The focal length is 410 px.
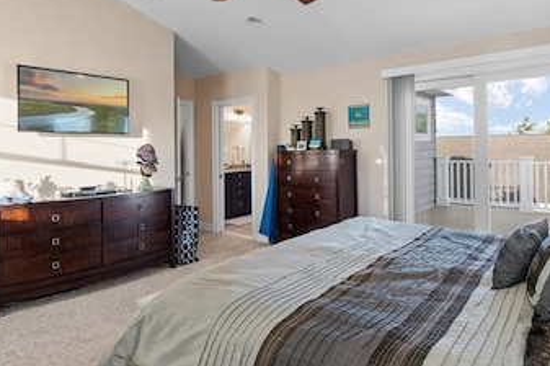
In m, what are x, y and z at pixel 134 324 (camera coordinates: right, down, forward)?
(-0.57, 0.57, 1.78)

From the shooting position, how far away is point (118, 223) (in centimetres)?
401

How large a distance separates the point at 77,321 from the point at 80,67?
238 centimetres

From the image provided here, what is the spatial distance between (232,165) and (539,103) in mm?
5266

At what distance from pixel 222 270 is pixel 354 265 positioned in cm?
63

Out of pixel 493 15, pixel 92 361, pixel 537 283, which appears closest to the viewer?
pixel 537 283

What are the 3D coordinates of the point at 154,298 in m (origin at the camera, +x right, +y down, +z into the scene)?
(-0.51, 0.48, 1.84)

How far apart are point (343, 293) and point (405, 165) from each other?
3602 mm

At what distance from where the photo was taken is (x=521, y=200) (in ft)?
19.0

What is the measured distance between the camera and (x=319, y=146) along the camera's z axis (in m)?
5.16

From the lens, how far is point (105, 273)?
12.9 ft

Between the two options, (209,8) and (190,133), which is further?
(190,133)

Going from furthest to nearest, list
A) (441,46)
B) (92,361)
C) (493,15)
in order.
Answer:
(441,46), (493,15), (92,361)

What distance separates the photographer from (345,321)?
1.39m

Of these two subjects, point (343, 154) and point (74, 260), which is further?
point (343, 154)

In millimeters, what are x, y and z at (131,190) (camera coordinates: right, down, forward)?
(-1445, 43, 4257)

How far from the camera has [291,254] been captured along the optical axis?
2150 millimetres

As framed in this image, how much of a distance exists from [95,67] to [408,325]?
400 cm

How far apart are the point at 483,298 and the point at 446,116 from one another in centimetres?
510

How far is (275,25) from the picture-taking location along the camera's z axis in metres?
4.44

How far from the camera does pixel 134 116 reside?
4.54m

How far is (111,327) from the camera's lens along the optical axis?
10.3ft
